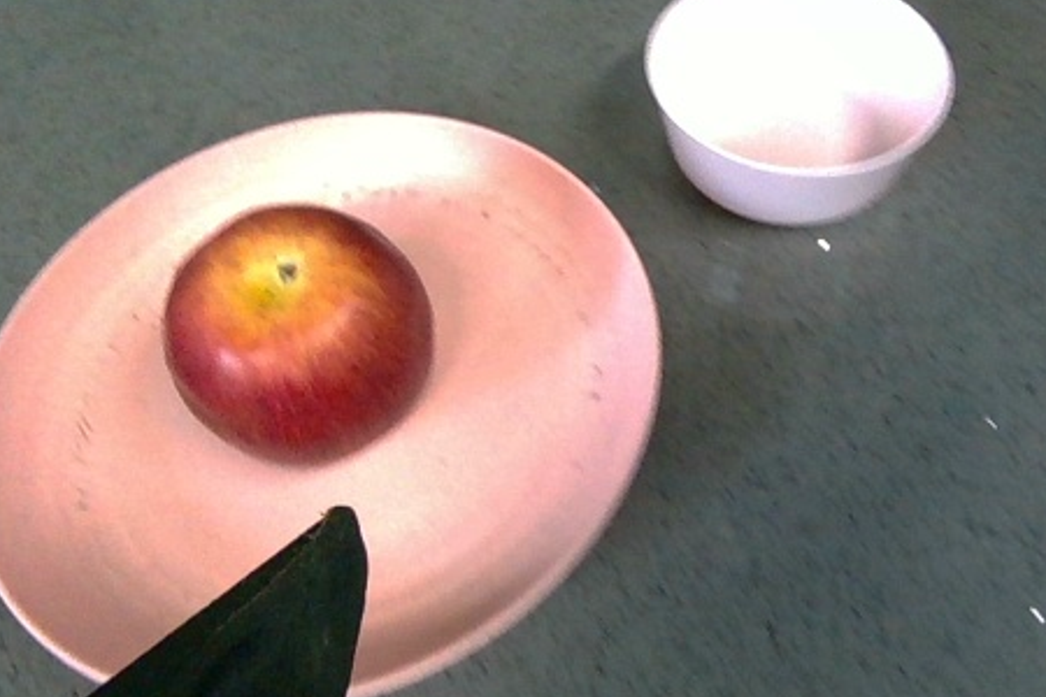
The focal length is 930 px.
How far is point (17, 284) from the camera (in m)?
0.357
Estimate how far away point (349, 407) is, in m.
0.269
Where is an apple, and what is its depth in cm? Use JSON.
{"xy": [294, 314], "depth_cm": 25.8}
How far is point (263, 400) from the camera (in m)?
0.260
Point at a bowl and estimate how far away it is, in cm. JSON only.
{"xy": [800, 82], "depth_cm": 40.7}
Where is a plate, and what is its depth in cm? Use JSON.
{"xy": [115, 512], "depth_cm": 29.7}
